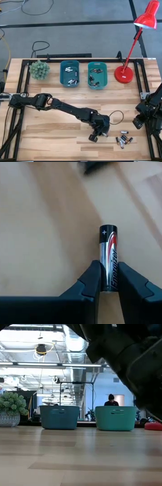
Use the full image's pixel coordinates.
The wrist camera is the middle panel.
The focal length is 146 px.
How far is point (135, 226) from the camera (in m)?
0.125
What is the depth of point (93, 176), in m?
0.132
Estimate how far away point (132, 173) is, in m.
0.140
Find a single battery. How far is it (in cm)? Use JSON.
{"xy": [108, 258], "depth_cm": 9.9}
